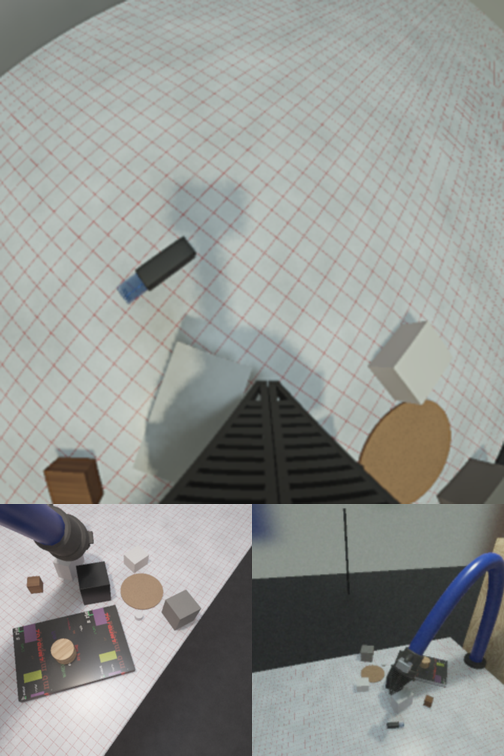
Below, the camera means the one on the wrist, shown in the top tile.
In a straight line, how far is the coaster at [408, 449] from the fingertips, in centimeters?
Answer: 14.8 cm
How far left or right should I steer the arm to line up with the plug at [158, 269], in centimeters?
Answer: 6.1 cm to the left
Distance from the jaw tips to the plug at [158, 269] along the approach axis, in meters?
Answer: 0.047 m
